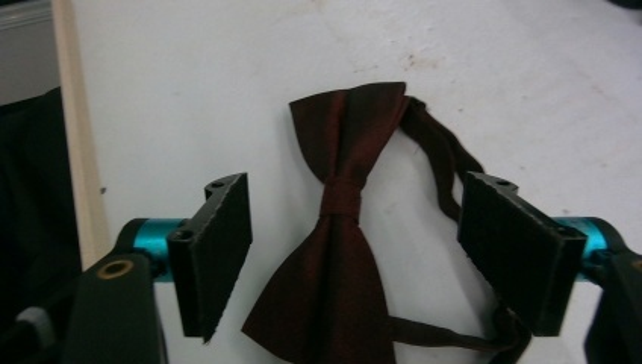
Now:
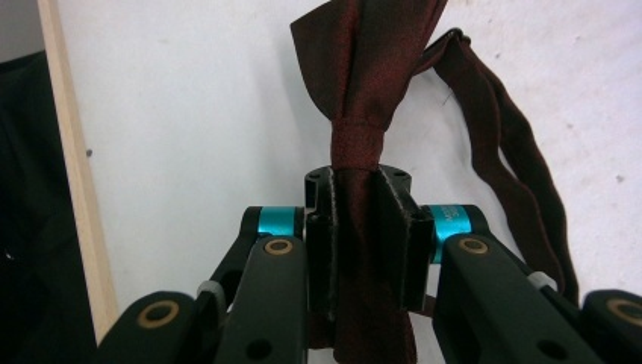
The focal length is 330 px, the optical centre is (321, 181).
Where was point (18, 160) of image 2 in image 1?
[15, 198]
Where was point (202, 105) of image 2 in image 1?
[207, 149]
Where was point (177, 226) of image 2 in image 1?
hidden
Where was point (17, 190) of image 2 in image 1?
[10, 228]
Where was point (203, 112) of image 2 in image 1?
[209, 155]
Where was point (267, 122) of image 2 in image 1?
[265, 163]
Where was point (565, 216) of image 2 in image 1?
hidden
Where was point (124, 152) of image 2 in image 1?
[136, 189]
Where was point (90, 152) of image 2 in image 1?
[104, 190]
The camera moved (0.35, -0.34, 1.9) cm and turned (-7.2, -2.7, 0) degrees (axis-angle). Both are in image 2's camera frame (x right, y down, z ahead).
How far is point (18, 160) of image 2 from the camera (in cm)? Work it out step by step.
In image 1: (15, 198)
Lens distortion: small
Corrected for the turn = (15, 198) rotated by (7.2, 2.7, 0) degrees = (42, 157)
Shift in x = 42 - 18 = 24 px
Pixels from centre = 42 - 321 = -279 px
Depth = (focal length * move right - pixels from centre * move ahead) / shift = (330 * 0.35 - (-279) * 1.9) / 24 = (115.5 - (-530.1)) / 24 = 645.6 / 24 = 26.9 cm
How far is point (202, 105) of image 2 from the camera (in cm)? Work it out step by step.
In image 1: (207, 149)
Lens distortion: small
Corrected for the turn = (207, 149) rotated by (7.2, 2.7, 0) degrees = (222, 107)
Shift in x = 222 - 202 = 20 px
Pixels from centre = 222 - 321 = -99 px
Depth = (focal length * move right - pixels from centre * move ahead) / shift = (330 * 0.35 - (-99) * 1.9) / 20 = (115.5 - (-188.1)) / 20 = 303.6 / 20 = 15.2 cm
